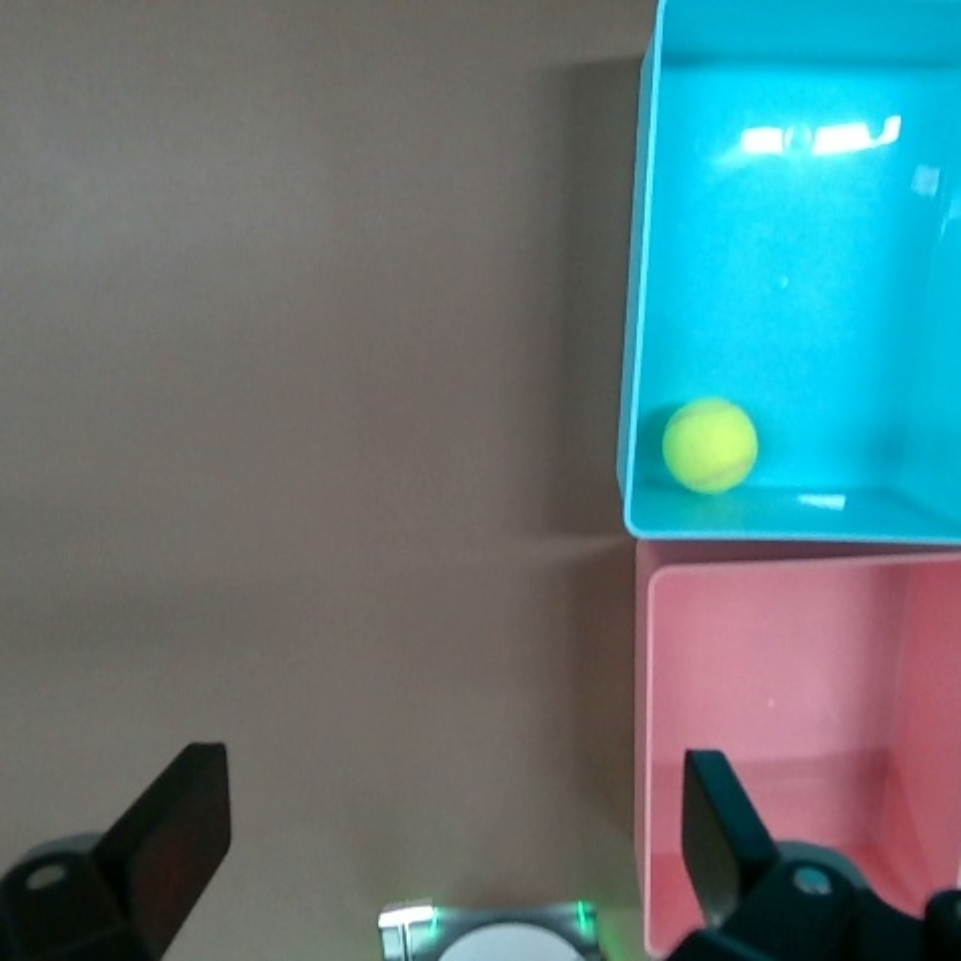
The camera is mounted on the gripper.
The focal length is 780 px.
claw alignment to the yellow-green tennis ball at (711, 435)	Right by 13.9 centimeters, then up by 5.2 centimeters
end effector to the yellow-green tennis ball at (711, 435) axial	33.1 centimeters
